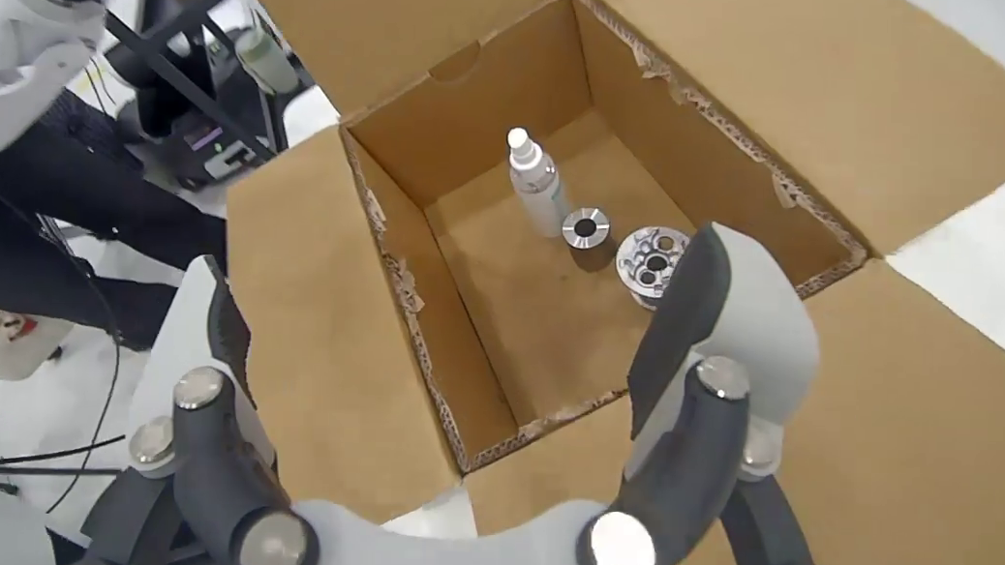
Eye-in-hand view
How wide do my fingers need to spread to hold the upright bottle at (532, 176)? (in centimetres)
3.8 centimetres
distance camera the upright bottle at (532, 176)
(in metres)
0.365 metres
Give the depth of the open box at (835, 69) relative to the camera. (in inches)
10.1 inches
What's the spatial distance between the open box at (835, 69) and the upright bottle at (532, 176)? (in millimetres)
204 millimetres
